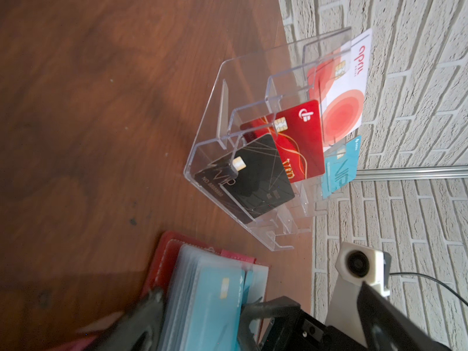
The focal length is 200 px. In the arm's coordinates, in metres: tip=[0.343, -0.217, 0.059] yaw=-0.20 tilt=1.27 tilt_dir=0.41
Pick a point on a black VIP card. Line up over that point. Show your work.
Black VIP card: pixel (259, 189)
Spot straight below the gripper: (206, 288)
Error right in the picture ~ 0.055 m
Error up in the picture ~ 0.053 m
Picture right, in the arm's axes = (cos(yaw), sin(yaw)) = (cos(-0.20), sin(-0.20)) = (0.980, -0.199)
Picture up, in the arm's axes = (-sin(yaw), cos(yaw)) = (0.199, 0.980)
Move = error right * picture right + error up * picture up = 0.055 * (0.980, -0.199) + 0.053 * (0.199, 0.980) = (0.064, 0.041) m
Goal = tip + move = (0.343, -0.217) + (0.064, 0.041) = (0.407, -0.176) m
Distance to move = sqrt(0.064**2 + 0.041**2) = 0.076 m
Lined up already (within 0.02 m)? 0.076 >= 0.02, so no
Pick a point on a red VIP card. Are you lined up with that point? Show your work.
Red VIP card: pixel (294, 130)
Spot straight below the gripper: (206, 288)
Error right in the picture ~ 0.047 m
Error up in the picture ~ 0.091 m
Picture right, in the arm's axes = (cos(yaw), sin(yaw)) = (cos(-0.20), sin(-0.20)) = (0.980, -0.199)
Picture up, in the arm's axes = (-sin(yaw), cos(yaw)) = (0.199, 0.980)
Move = error right * picture right + error up * picture up = 0.047 * (0.980, -0.199) + 0.091 * (0.199, 0.980) = (0.064, 0.080) m
Goal = tip + move = (0.343, -0.217) + (0.064, 0.080) = (0.407, -0.137) m
Distance to move = sqrt(0.064**2 + 0.080**2) = 0.102 m
Lined up (within 0.02 m)? 0.102 >= 0.02, so no
